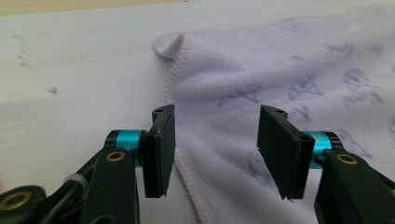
The Euclidean distance from the surface at (10, 111) to the cloth @ (260, 70) measures 6.5 inches.
The distance separating the surface at (104, 168) and the surface at (179, 89) is roughly 2.8 inches.
Weighing the surface at (108, 156) against the surface at (80, 70) for camera distance, the nearer is the surface at (108, 156).
The surface at (196, 145) lies at a distance from the surface at (80, 70) of about 4.0 inches.
The surface at (104, 168) sits 2.4 inches from the camera.
Comparing the surface at (196, 145) with the cloth @ (260, 70), the object at greater depth is the cloth @ (260, 70).
A string stretched from the surface at (108, 156) to the surface at (343, 91) would measure 6.9 inches.
In camera coordinates, the surface at (10, 111) has a depth of 4.9 inches.
